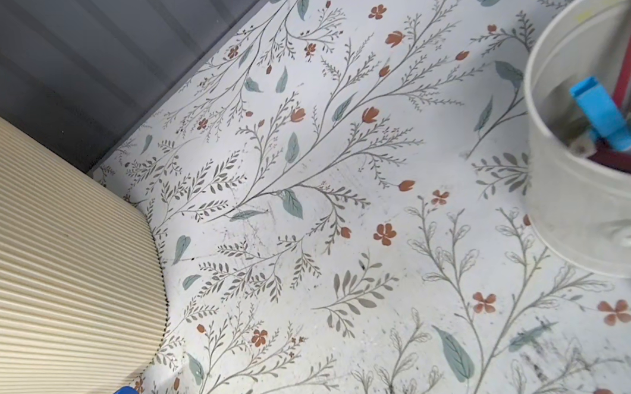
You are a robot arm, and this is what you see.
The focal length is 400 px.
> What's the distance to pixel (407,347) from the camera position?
~0.277 meters.
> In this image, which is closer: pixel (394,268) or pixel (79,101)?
Pixel (394,268).
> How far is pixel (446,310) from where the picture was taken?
~0.277 meters.
